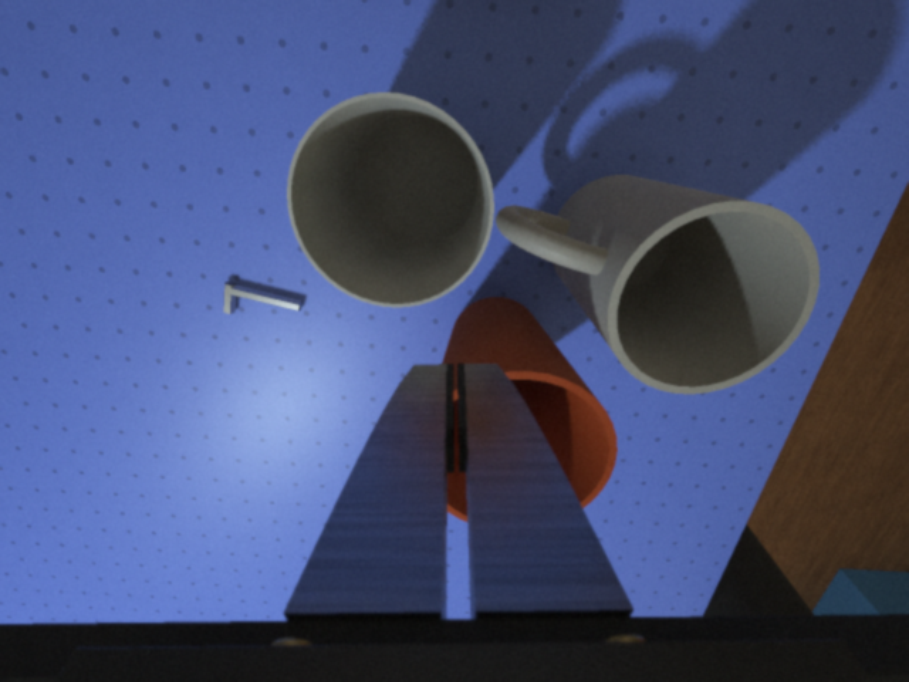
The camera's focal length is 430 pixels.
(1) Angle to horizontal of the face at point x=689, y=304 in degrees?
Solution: Roughly 90 deg.
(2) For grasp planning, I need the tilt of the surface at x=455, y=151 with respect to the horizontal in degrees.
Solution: Roughly 0 deg.
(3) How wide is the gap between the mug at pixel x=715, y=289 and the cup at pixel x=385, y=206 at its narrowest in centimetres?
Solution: Roughly 0.5 cm.
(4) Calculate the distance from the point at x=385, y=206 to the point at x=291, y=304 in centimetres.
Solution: Roughly 7.7 cm.
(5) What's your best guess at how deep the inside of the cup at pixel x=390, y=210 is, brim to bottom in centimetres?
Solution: Roughly 8.8 cm.
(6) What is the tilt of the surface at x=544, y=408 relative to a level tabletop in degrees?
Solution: Roughly 84 deg.
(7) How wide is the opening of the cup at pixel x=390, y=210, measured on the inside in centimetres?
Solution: Roughly 6.4 cm.
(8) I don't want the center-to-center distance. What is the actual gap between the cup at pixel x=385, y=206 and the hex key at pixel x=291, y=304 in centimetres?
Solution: Roughly 6.0 cm.
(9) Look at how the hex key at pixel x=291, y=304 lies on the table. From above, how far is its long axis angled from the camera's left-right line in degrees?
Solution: Roughly 15 deg.
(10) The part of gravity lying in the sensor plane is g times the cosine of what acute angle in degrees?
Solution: Roughly 65 deg.
